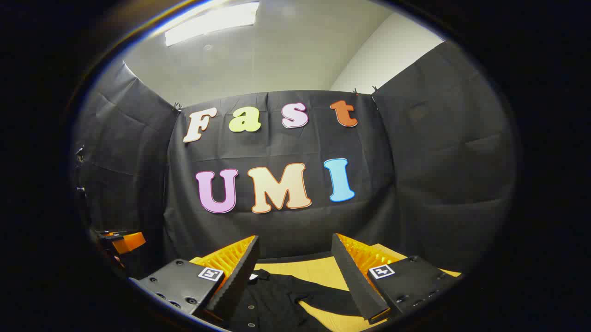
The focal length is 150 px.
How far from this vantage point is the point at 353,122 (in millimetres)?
1031

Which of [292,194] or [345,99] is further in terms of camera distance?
[345,99]

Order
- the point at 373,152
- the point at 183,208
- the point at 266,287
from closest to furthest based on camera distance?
the point at 266,287, the point at 183,208, the point at 373,152

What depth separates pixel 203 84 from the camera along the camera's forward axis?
164.2 centimetres

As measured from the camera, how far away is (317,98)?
1.08 metres

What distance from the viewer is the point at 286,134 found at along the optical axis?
982 millimetres

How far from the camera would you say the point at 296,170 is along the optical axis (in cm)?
91.0

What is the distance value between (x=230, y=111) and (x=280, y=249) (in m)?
1.12

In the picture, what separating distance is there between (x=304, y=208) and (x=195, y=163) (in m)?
0.77

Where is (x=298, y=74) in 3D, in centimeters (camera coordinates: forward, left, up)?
(203.5, -12.2, 206.6)

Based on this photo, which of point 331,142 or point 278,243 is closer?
point 278,243

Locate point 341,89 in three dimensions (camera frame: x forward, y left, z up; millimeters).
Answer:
(1965, -803, 1679)

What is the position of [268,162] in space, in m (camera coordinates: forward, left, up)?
(0.912, 0.142, 0.124)

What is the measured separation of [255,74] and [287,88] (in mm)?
762

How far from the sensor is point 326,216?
854 mm

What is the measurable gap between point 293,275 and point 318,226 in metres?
0.36

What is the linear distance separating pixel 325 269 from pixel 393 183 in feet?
2.70

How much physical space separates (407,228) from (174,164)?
1703mm

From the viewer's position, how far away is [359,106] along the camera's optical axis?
3.493 feet

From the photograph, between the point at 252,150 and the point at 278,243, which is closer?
the point at 278,243

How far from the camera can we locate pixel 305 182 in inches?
35.32

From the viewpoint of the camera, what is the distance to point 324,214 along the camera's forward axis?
2.810 ft

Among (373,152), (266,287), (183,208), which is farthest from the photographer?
(373,152)
